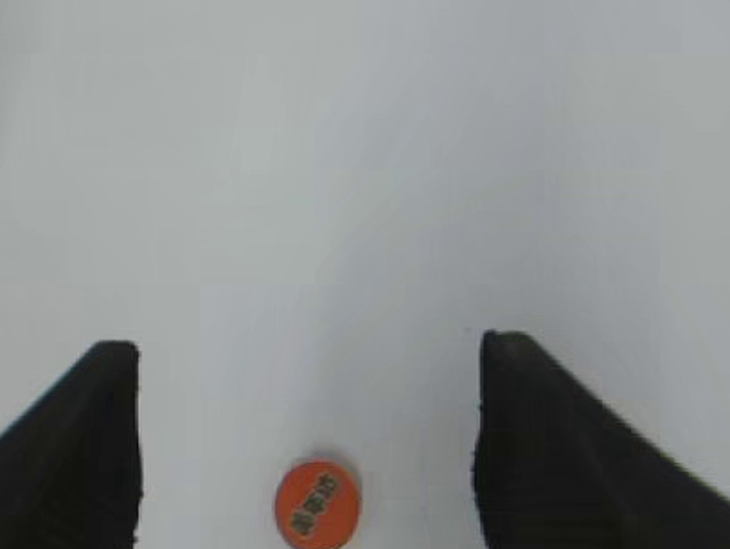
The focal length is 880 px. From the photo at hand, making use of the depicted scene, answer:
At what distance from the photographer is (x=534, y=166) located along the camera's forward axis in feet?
1.152

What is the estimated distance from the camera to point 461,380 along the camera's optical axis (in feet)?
1.055

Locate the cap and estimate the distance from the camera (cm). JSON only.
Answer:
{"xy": [315, 504], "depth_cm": 29.4}

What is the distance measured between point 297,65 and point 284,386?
13.7cm

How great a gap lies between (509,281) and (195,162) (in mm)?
133

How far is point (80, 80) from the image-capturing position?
1.206ft

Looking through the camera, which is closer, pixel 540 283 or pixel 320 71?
pixel 540 283

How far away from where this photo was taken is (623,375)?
32.2cm

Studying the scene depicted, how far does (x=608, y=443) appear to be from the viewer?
3.65 inches

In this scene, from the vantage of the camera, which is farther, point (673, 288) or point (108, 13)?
point (108, 13)

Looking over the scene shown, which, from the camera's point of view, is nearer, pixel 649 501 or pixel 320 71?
pixel 649 501

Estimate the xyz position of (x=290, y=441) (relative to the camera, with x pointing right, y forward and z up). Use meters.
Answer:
(-0.026, 0.314, -0.059)

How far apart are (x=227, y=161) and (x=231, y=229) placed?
0.100ft

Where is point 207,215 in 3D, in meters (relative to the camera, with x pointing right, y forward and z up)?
(-0.062, 0.345, 0.023)

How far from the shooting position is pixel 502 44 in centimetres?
37.1

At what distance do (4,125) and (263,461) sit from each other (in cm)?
17.9

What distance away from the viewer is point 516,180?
1.145 feet

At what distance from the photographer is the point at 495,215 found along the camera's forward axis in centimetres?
34.4
